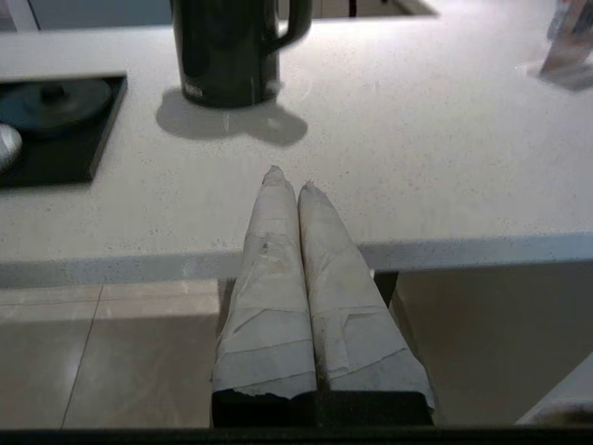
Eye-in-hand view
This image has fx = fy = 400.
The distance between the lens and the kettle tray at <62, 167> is 15.7 inches.
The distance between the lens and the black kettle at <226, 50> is 17.9 inches.
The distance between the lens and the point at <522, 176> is 16.1 inches.
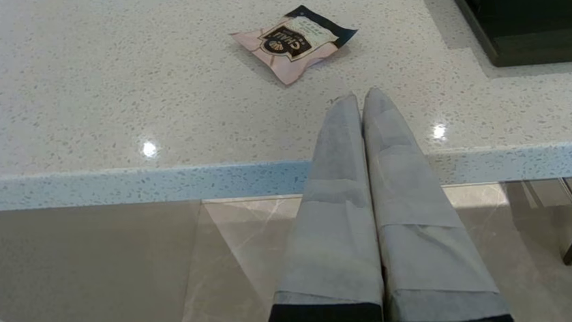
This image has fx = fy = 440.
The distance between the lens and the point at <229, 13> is 17.4 inches.
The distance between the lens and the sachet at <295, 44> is 15.0 inches.
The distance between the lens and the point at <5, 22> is 17.9 inches.
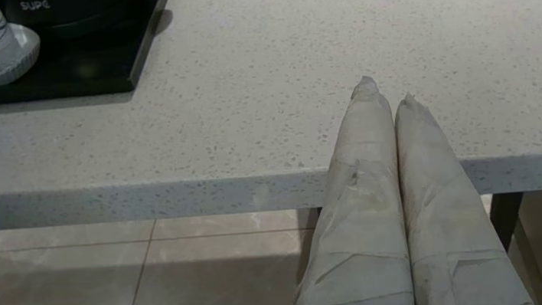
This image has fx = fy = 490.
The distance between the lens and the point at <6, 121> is 16.3 inches.
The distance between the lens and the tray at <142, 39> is 17.5 inches.
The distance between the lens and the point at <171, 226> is 57.6 inches.
